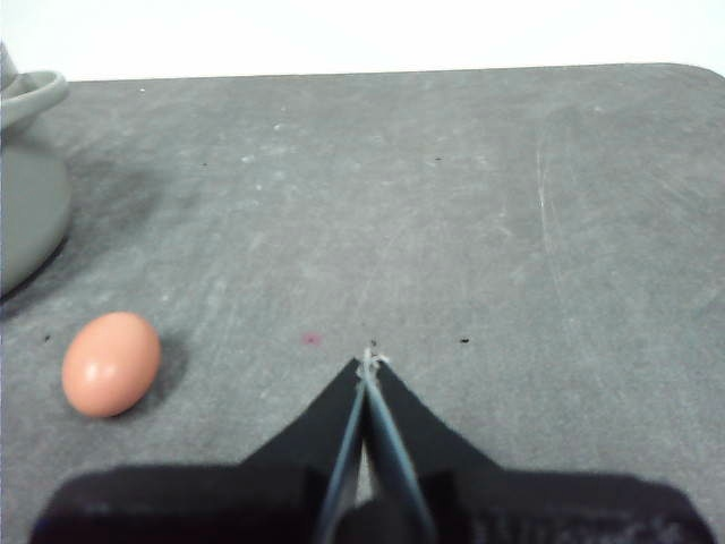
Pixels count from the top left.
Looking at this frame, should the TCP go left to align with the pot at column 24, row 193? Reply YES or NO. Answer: YES.
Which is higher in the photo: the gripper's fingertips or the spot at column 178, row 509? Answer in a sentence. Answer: The gripper's fingertips are higher in the photo.
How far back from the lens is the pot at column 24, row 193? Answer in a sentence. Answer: From where the picture was taken, the pot at column 24, row 193 is about 0.317 meters away.
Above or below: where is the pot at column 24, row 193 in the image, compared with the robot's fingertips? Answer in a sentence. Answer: The pot at column 24, row 193 appears above the robot's fingertips in the image.
